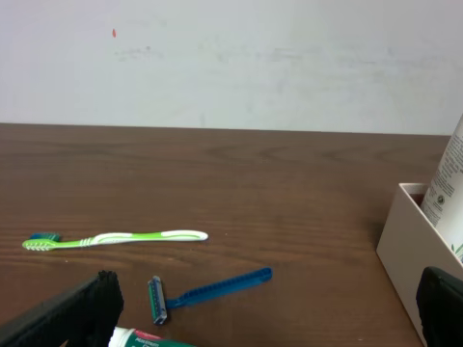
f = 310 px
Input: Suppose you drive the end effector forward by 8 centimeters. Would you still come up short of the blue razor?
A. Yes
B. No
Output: A
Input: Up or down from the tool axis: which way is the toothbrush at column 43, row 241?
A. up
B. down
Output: B
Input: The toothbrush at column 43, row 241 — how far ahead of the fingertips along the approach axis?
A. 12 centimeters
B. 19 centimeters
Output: B
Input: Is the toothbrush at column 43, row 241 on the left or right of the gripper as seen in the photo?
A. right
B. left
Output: B
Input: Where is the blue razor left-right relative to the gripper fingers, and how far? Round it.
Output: 2 centimeters to the left.
